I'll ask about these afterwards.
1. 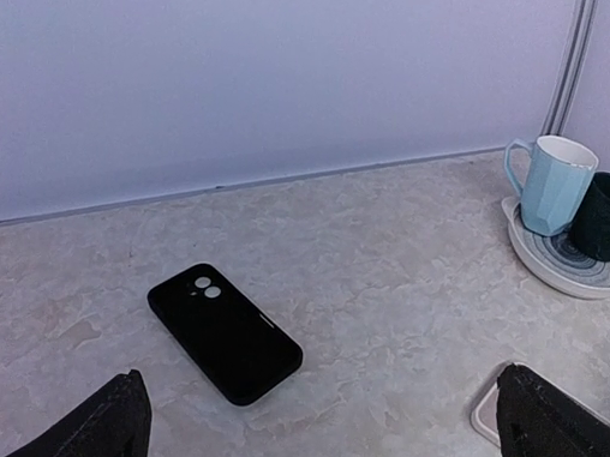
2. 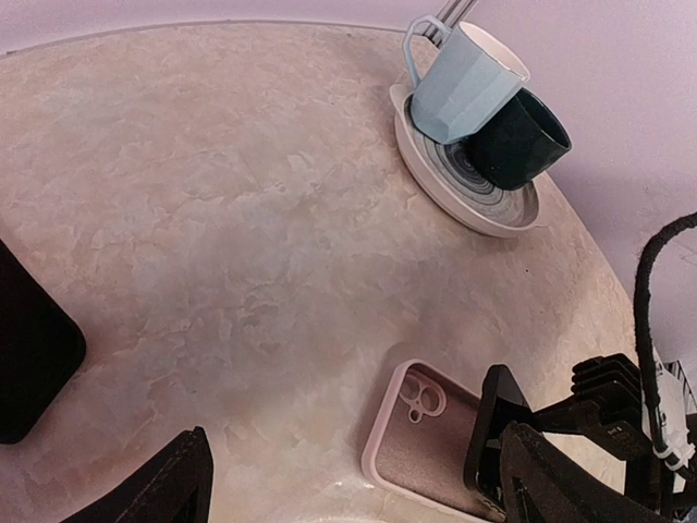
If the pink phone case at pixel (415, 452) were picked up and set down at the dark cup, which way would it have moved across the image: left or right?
right
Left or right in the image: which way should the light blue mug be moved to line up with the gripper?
left
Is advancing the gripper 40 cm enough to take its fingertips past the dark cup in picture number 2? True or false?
true
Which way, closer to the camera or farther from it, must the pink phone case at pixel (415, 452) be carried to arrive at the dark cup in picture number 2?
farther
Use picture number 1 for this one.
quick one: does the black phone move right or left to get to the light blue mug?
right
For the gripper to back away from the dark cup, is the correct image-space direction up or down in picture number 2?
down
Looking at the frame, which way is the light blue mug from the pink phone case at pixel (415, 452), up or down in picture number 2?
up
